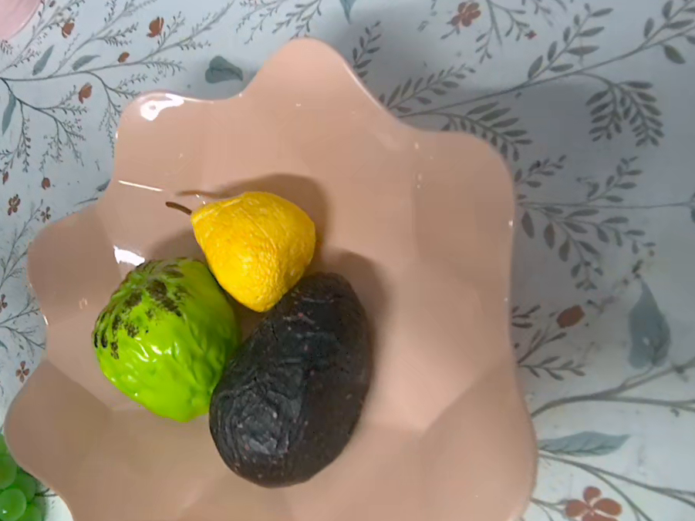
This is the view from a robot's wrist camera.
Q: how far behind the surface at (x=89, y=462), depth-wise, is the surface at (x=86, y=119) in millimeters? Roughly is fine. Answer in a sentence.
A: Depth difference is 125 millimetres.
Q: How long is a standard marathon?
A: A standard marathon is about 42.2 kilometres long.
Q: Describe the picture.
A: A pinkish scalloped bowl holding a yellow, a green and a dark fruit-like object sits on a pale surface with a floral and leaf pattern.
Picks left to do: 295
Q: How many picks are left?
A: There are 295 picks left.
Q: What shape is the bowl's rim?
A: Wavy, like flower petals
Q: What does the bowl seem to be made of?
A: It seems to be made of glossy glazed ceramic.
